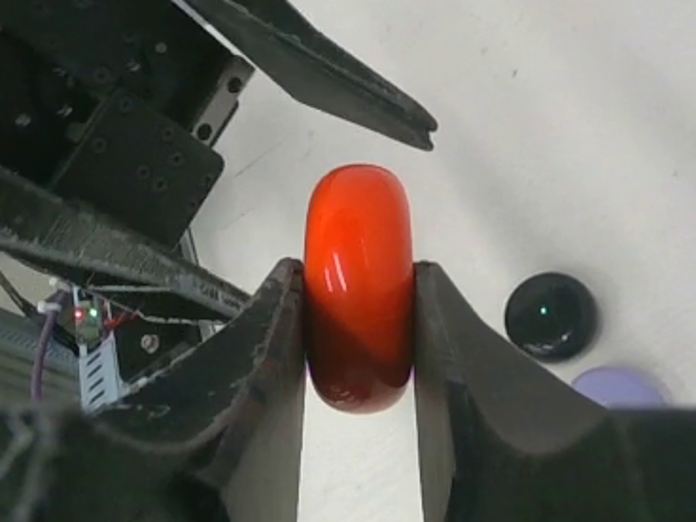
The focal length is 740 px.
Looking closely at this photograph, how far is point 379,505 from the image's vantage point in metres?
0.41

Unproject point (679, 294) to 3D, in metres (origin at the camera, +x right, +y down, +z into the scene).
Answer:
(0.169, 0.017, 0.371)

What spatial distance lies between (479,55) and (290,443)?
1.459 feet

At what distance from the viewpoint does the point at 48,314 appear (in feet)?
2.06

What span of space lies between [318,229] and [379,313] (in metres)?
0.02

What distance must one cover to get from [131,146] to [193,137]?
2.2cm

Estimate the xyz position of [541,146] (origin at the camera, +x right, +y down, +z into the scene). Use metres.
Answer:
(0.120, -0.071, 0.449)

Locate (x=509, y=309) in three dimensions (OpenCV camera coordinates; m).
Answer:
(0.087, 0.025, 0.395)

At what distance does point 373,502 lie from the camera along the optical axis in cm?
41.5

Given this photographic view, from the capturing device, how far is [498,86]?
48.6 cm

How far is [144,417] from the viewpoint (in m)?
0.07

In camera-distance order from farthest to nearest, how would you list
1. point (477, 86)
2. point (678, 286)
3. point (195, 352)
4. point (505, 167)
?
1. point (477, 86)
2. point (505, 167)
3. point (678, 286)
4. point (195, 352)

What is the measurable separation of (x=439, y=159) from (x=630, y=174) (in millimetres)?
127

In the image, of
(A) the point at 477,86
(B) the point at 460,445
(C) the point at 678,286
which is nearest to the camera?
(B) the point at 460,445

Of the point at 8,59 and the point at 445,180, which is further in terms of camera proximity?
the point at 445,180

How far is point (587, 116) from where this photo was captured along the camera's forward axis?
17.35 inches

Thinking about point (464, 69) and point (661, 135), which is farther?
point (464, 69)

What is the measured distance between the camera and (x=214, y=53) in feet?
0.81

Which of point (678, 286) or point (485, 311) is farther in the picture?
point (485, 311)

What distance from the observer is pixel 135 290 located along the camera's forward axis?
0.24 meters

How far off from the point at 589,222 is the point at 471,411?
358 mm

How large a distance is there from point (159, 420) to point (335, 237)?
0.06 meters

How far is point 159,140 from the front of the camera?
0.24 metres
